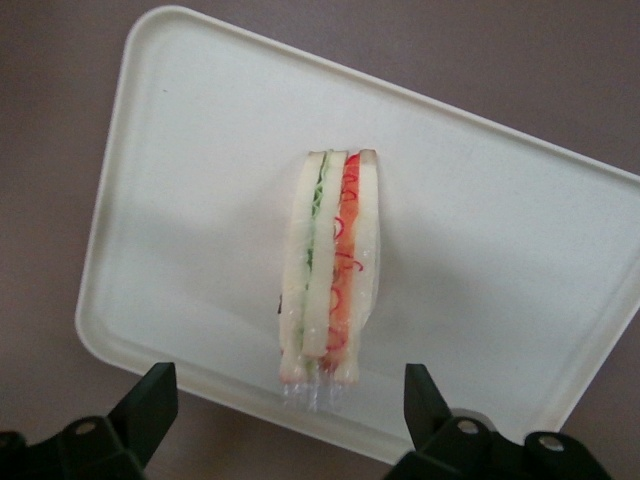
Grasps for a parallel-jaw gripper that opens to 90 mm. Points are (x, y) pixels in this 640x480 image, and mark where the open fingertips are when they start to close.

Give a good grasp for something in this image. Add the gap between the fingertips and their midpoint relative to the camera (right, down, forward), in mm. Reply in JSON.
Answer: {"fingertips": [[269, 264], [396, 271]], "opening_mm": 76, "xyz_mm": [5, 14, 232]}

